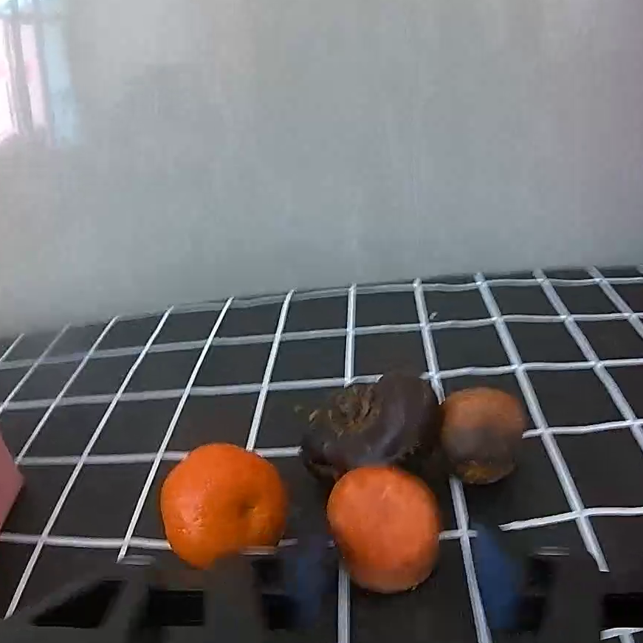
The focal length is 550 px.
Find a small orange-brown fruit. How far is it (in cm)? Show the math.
Location: (385, 519)
Edges: (383, 466), (383, 592)
Size in pixels = 592 - 466 = 126 px
Physical size ≈ 3.6 cm
Depth = focal length * physical size / size in pixels = 550 * 3.6 / 126 = 15.7 cm
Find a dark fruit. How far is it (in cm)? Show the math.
Location: (483, 422)
Edges: (483, 387), (483, 483)
Size in pixels = 483 - 387 = 96 px
Physical size ≈ 3.2 cm
Depth = focal length * physical size / size in pixels = 550 * 3.2 / 96 = 18.3 cm
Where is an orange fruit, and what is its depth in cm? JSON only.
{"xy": [225, 503], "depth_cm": 14.5}
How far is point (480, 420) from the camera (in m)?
0.18
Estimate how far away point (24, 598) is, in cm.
14.5
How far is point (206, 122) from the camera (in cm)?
29.9
